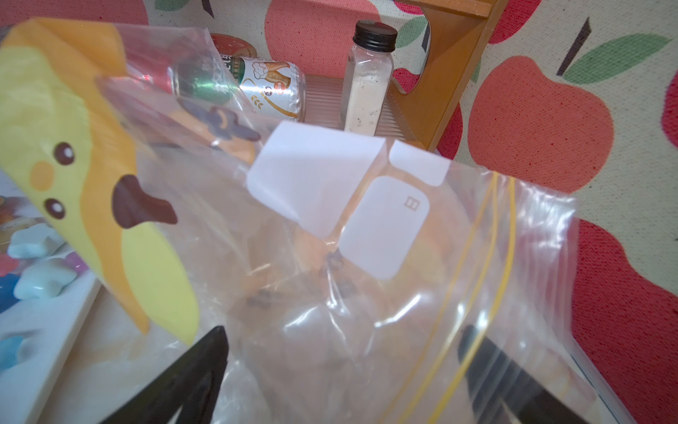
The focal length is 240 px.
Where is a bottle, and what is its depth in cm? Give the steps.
Pixel: (368, 81)
Endpoints: (345, 72), (389, 82)
Size in pixels = √((389 − 345)² + (82 − 72)²) = 45 px
Actual size ≈ 4.8 cm
Depth = focal length × actual size ÷ size in pixels = 240 × 4.8 ÷ 45 = 25.6 cm
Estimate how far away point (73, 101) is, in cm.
8.4
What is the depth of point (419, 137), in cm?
32.6
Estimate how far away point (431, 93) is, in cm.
29.9
